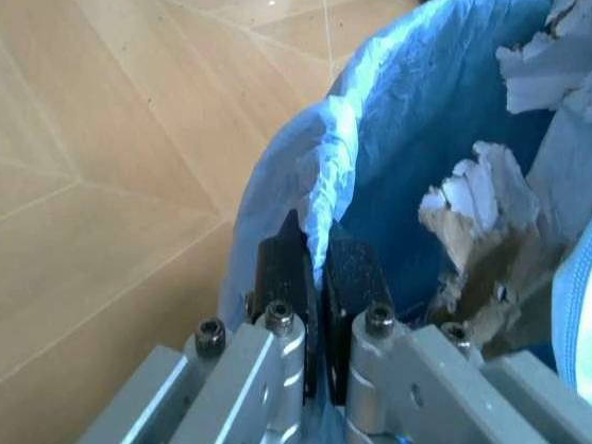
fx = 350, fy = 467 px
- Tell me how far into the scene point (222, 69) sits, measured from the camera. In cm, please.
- 66 centimeters
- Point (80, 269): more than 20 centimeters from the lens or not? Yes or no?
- yes
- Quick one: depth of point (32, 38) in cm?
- 53 centimeters
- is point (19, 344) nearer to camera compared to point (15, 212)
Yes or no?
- yes
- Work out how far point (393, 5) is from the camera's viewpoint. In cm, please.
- 109 centimeters
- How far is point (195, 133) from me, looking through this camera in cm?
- 56 centimeters
